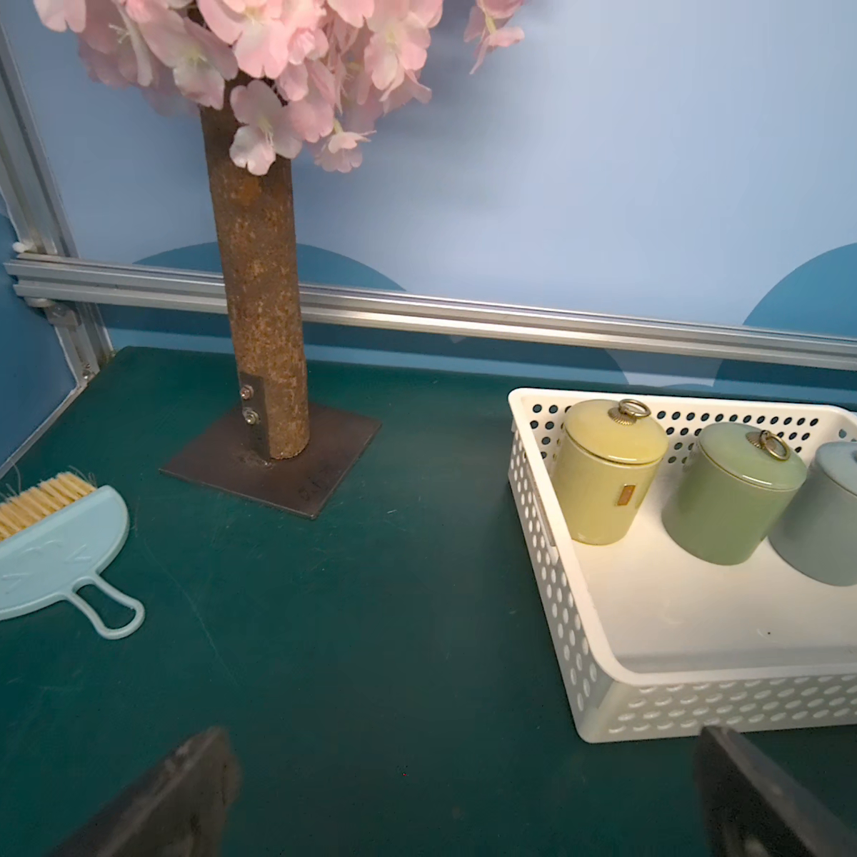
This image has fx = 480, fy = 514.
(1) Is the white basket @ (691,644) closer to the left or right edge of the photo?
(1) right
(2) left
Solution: 1
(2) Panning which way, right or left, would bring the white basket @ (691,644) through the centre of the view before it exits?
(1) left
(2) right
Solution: 2
